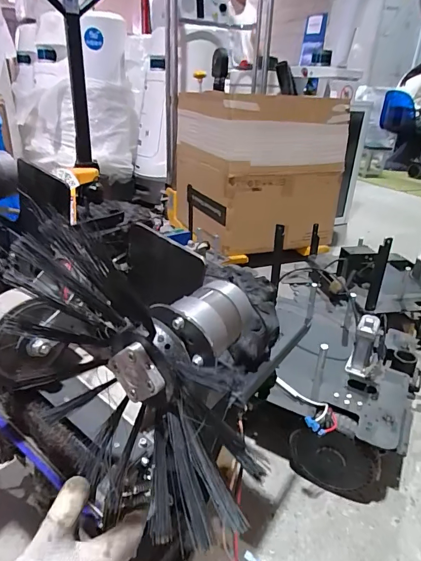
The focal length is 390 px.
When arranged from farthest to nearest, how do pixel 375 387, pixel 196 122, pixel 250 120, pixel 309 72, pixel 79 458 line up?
pixel 309 72
pixel 196 122
pixel 250 120
pixel 375 387
pixel 79 458

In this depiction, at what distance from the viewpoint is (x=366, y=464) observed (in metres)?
0.716

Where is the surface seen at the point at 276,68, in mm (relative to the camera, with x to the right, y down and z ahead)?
(416, -1337, 2457)

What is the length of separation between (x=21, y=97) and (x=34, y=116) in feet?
0.377

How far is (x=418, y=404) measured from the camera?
1005 millimetres

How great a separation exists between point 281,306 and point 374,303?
27.5 cm

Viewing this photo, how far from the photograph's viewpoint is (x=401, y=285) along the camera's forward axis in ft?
4.115

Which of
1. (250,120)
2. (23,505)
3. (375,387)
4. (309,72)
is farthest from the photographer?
(309,72)

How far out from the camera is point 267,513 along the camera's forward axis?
0.731 meters

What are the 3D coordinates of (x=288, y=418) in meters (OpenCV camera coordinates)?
(0.173, 0.306, 0.868)

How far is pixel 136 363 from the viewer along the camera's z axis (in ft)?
0.846

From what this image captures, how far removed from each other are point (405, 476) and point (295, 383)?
304 millimetres

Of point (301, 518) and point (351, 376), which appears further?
point (351, 376)

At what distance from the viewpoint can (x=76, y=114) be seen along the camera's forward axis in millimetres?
1477

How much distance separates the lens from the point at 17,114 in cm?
190.9

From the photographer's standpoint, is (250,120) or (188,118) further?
(188,118)

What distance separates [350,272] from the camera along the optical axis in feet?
4.081

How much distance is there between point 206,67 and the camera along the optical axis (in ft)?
7.301

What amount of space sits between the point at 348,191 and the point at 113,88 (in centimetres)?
150.8

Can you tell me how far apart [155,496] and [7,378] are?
19.3 centimetres

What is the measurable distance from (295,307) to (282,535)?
1.865ft

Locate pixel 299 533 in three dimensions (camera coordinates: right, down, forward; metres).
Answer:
(0.160, 0.455, 0.702)
